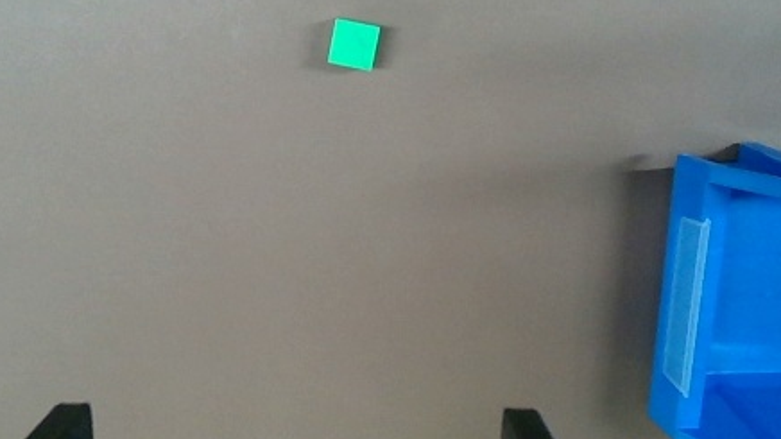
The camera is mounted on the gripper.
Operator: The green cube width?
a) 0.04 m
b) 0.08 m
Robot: a
